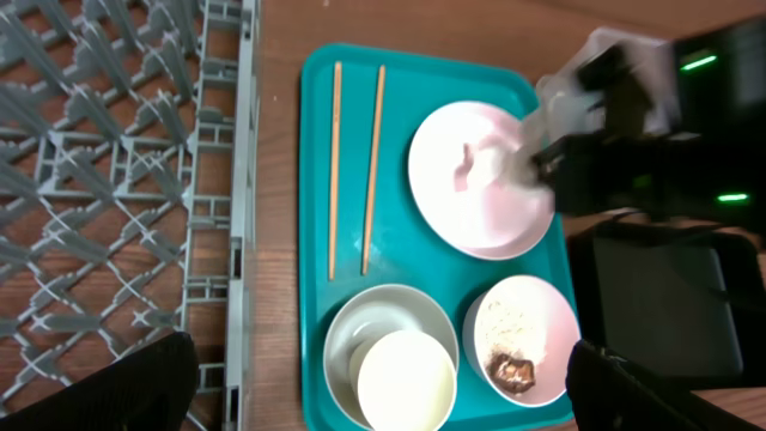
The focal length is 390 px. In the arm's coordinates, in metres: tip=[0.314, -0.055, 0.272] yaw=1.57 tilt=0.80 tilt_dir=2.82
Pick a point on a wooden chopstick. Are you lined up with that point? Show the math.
Wooden chopstick: pixel (381, 71)
Spot straight below the gripper: (287, 337)
Offset right in the image ≈ 0.082 m
Offset up in the image ≈ 0.295 m
Image right, in the arm's axes = (cos(yaw), sin(yaw)) = (cos(1.57), sin(1.57)) = (0.001, 1.000)
Image up, in the arm's axes = (-sin(yaw), cos(yaw)) = (-1.000, 0.001)
Move = offset right × image right + offset up × image up = 0.082 × (0.001, 1.000) + 0.295 × (-1.000, 0.001) = (-0.295, 0.082) m
Goal = tip + move = (0.314, -0.055) + (-0.295, 0.082) = (0.019, 0.027) m
Length of the move = √((-0.295)² + 0.082²) = 0.306 m
Lined up (within 0.02 m)? 0.306 ≥ 0.02, so no
